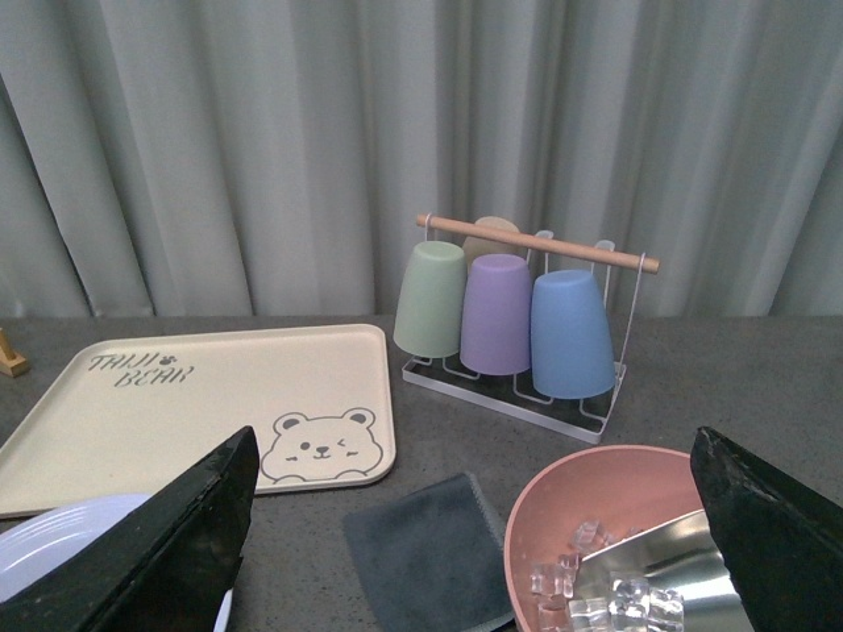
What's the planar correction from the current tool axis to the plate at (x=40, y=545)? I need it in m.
Left: 0.300 metres; down: 0.277 metres.
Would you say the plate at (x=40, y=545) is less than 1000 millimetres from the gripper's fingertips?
Yep.
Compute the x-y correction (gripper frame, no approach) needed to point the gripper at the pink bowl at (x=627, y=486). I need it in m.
Right: 0.144 metres; down: 0.230 metres.
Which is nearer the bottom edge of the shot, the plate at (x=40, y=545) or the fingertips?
The plate at (x=40, y=545).
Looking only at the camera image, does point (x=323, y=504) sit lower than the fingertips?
Yep.
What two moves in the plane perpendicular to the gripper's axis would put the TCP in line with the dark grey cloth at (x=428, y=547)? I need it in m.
Left: 0.004 metres; down: 0.291 metres.
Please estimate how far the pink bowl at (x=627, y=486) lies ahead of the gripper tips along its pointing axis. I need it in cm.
19.9 centimetres.
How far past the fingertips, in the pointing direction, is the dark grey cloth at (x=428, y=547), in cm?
19.3 centimetres.
